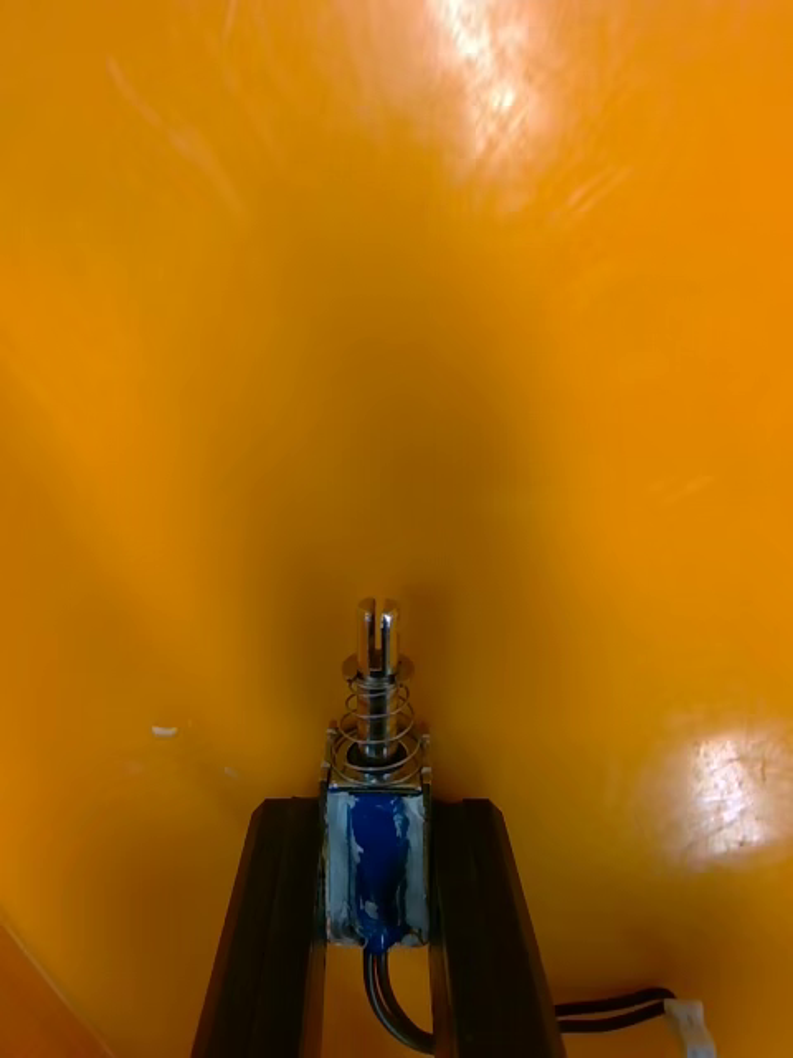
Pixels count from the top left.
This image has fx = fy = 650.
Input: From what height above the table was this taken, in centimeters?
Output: The camera is 8.2 cm above the table.
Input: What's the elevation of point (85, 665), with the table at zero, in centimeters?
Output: Measured up from the table, point (85, 665) is at 0.0 cm.
